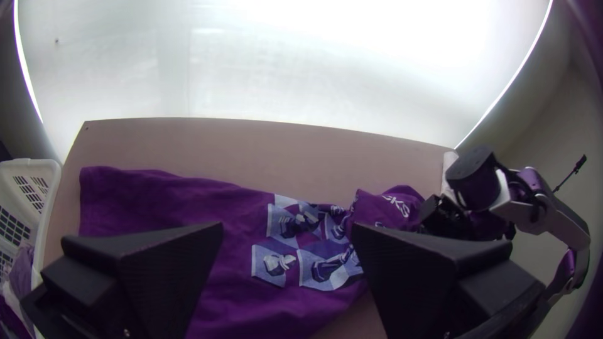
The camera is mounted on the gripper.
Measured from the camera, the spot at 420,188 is 47.7 cm away.
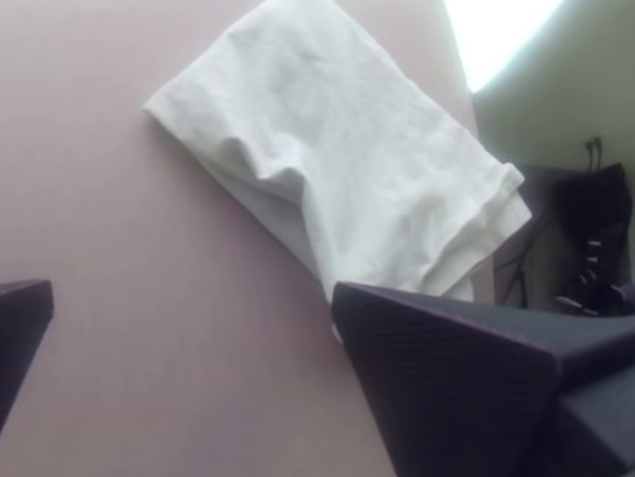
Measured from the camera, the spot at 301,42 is 35.4 cm away.
